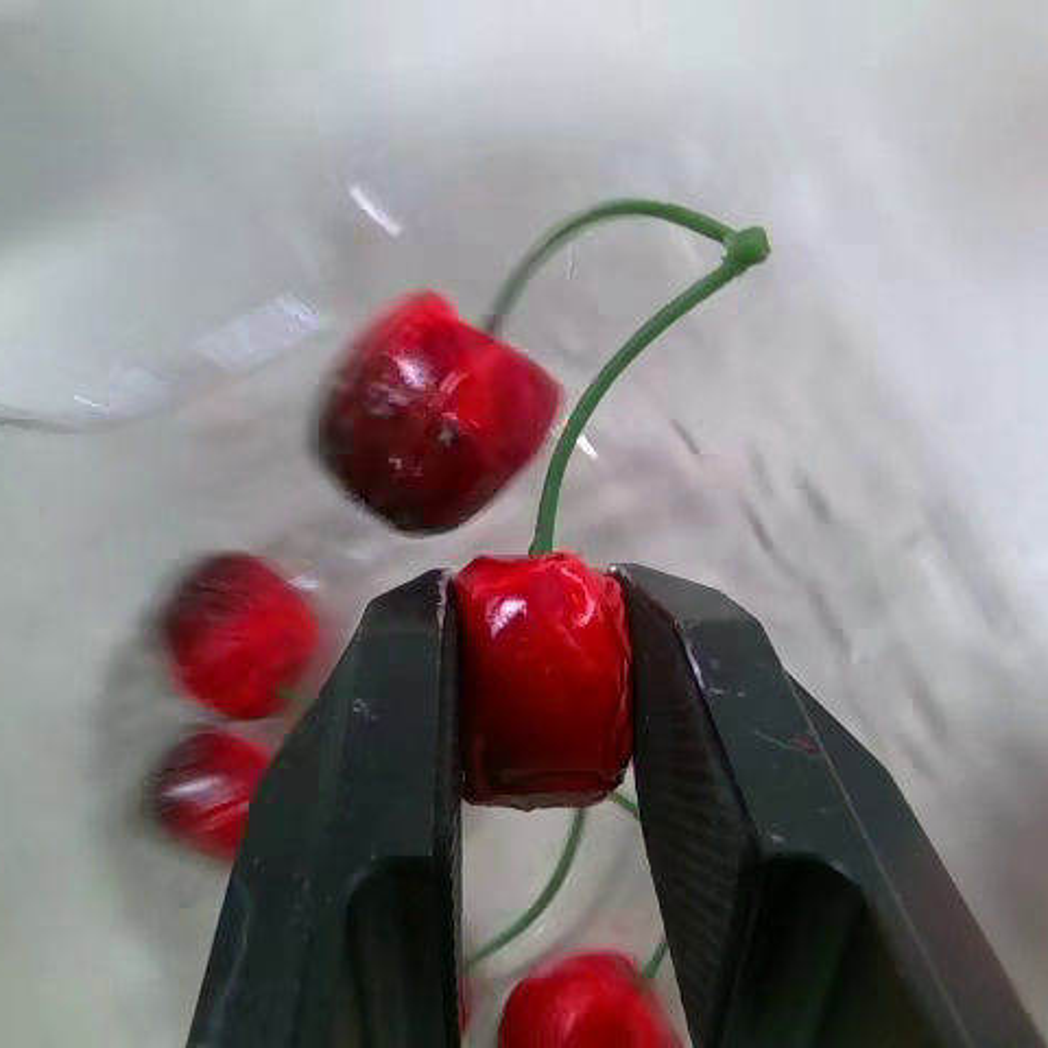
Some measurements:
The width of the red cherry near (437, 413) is 27 mm.
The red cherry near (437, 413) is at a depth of 107 mm.
